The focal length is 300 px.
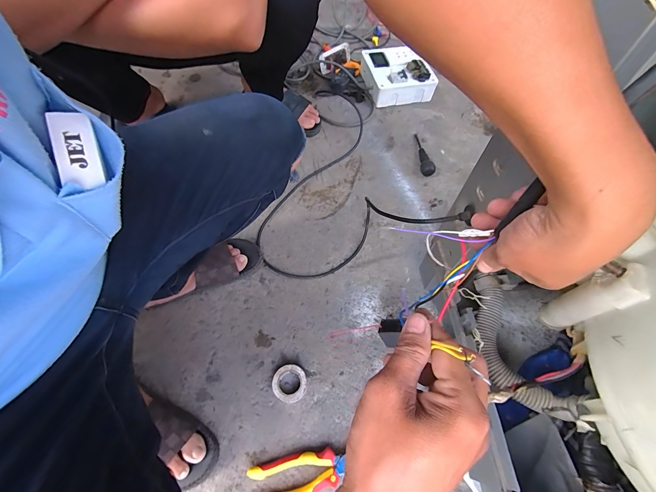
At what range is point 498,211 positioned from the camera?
0.897ft

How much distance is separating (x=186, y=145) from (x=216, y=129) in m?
0.041

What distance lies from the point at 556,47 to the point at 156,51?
469mm

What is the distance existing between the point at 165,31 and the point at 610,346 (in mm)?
624

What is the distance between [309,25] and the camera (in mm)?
536

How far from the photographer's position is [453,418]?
167 mm

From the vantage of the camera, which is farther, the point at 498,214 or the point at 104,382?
the point at 104,382

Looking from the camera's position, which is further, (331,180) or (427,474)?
(331,180)

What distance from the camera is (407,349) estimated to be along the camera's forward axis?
0.203m

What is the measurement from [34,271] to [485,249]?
1.120ft

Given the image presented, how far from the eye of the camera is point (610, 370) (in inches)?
11.63

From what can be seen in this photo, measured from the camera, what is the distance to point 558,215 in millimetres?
177

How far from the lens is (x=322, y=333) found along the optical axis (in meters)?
0.600

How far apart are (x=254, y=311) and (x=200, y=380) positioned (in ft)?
0.494

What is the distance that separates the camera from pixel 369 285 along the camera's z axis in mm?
648

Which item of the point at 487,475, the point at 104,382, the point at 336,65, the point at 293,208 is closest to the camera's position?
the point at 104,382

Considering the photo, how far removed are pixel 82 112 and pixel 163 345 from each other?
49.0cm

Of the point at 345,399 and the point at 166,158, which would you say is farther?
the point at 345,399

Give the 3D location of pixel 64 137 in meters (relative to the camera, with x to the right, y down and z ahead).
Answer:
(-0.176, -0.073, 0.208)

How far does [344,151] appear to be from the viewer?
32.98 inches

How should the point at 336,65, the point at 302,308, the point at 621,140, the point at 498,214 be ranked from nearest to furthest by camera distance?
the point at 621,140
the point at 498,214
the point at 302,308
the point at 336,65

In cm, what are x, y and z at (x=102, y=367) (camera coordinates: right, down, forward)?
(-23.2, 12.6, 31.8)

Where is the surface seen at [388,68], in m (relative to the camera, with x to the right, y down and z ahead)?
(0.183, -0.535, 0.911)
